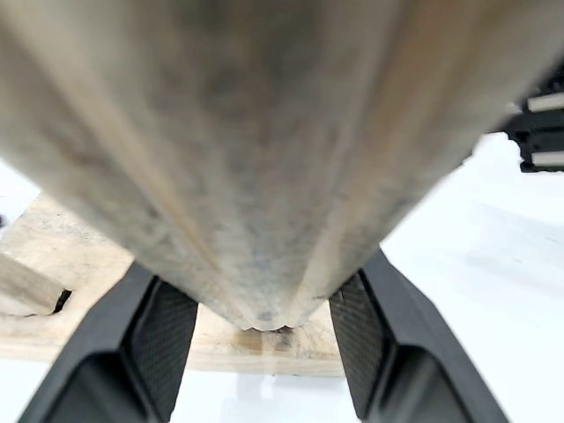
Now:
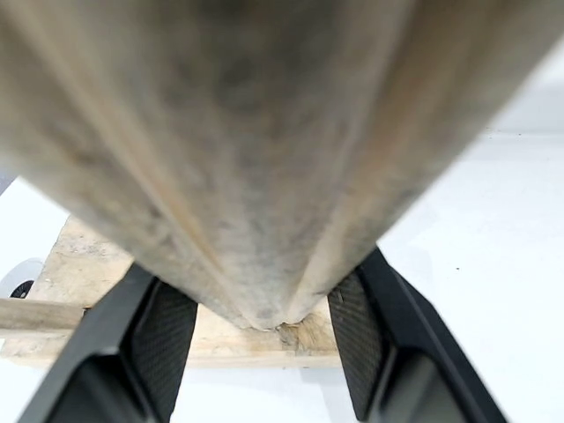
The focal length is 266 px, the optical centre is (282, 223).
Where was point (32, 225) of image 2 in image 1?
hidden
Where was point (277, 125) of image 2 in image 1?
moved
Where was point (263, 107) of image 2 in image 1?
moved
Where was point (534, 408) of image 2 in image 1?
out of view
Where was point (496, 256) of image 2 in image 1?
hidden
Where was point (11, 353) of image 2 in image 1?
out of view
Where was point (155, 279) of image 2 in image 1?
on the gripper
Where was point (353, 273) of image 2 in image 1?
on the gripper
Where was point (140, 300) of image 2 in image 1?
on the gripper
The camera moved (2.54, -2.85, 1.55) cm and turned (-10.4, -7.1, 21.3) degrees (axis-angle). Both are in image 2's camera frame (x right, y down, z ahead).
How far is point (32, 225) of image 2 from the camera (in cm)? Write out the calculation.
Match in image 1: hidden, so can't triangulate
Depth: about 27.9 cm
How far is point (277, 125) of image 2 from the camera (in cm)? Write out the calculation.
Match in image 1: it moved, so can't triangulate
Depth: about 3.4 cm
